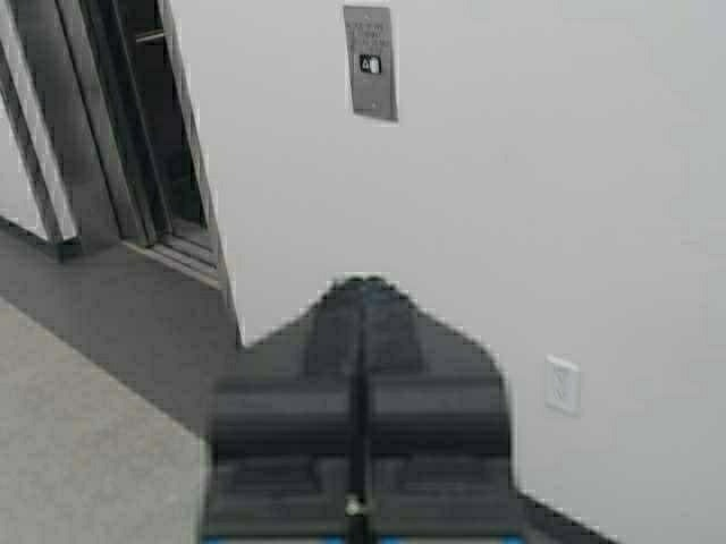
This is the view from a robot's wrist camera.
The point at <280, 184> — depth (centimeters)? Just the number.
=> 164.0
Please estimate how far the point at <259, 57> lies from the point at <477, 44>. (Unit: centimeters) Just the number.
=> 55.2
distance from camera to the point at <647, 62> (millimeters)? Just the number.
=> 987
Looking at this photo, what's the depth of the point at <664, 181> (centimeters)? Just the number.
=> 103.6
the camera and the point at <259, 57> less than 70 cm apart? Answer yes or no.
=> no
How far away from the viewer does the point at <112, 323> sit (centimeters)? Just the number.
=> 233.5
